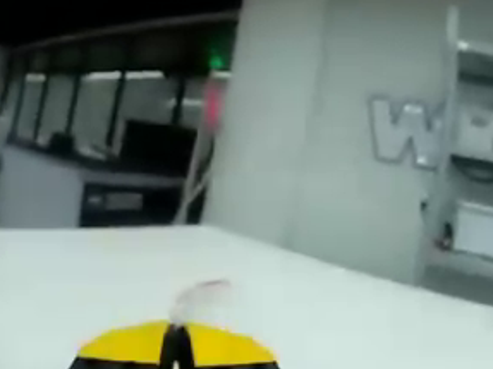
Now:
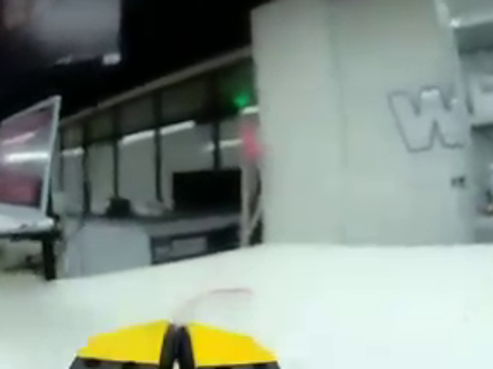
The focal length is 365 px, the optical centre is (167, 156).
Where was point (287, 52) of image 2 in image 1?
[276, 25]
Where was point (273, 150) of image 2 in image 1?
[237, 121]
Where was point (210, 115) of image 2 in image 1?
[178, 70]
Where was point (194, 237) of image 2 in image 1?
[132, 192]
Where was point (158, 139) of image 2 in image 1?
[122, 83]
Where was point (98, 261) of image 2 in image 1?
[30, 197]
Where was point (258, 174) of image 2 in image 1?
[213, 141]
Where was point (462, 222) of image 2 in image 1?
[417, 249]
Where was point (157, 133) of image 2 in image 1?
[122, 76]
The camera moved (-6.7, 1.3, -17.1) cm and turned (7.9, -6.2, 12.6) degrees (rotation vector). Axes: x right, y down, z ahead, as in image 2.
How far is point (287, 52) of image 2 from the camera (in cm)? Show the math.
Match in image 1: (276, 25)
Lens distortion: too large to triangulate
Depth ≈ 284.1 cm
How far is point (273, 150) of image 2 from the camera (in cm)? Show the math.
Match in image 1: (237, 121)
Lens distortion: small
Corrected for the turn = (237, 121) rotated by (-7.9, 6.2, -12.6) degrees = (274, 152)
Parallax in y = 152 − 150 = 2 px, too small to triangulate
Depth ≈ 287.5 cm
